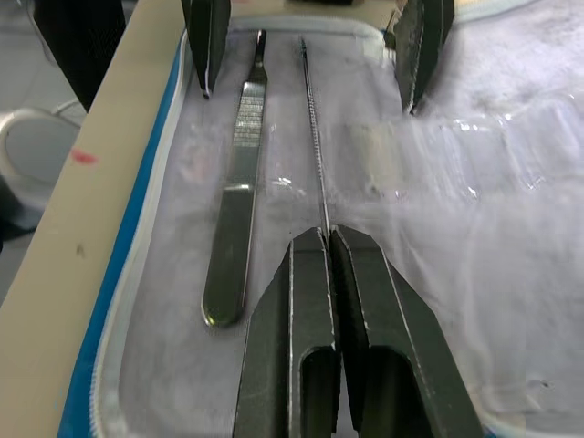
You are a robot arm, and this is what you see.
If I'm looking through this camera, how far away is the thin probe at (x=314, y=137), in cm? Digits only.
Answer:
12.6
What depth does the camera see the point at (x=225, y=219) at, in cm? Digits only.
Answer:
10.8
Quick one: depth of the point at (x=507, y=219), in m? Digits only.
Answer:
0.109
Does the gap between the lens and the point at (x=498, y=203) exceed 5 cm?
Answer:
yes
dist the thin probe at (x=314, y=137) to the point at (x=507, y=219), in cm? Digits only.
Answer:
6.7
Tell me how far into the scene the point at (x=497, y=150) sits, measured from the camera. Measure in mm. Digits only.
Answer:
123
